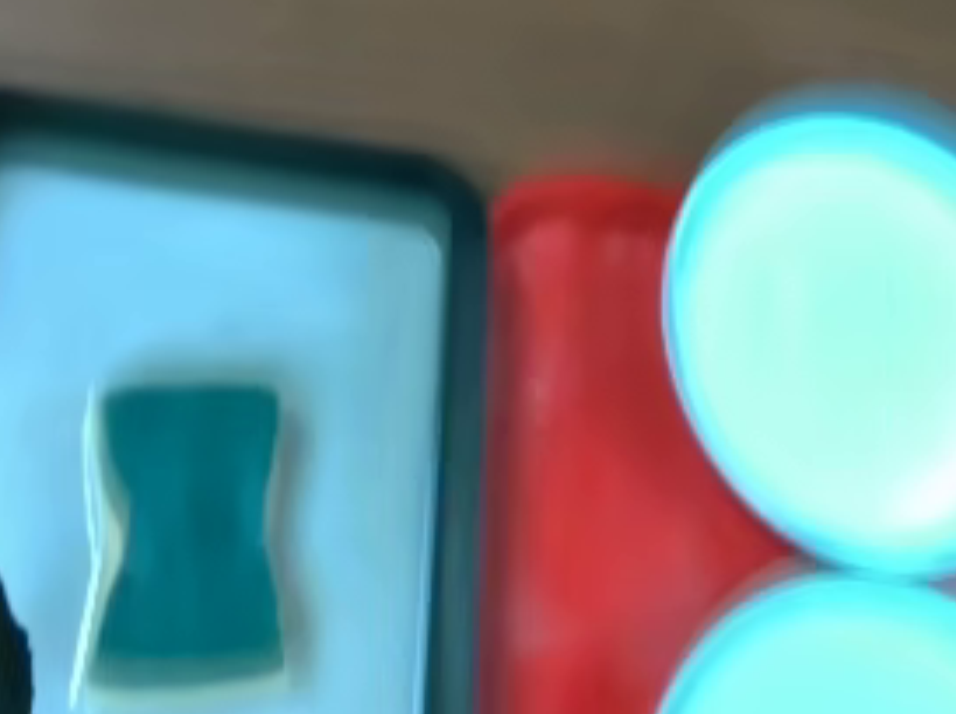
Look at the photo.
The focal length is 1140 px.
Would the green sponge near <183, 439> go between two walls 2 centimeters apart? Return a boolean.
False
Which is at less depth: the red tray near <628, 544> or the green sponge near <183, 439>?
The green sponge.
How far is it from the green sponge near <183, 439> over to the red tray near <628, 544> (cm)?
15.4 centimeters.
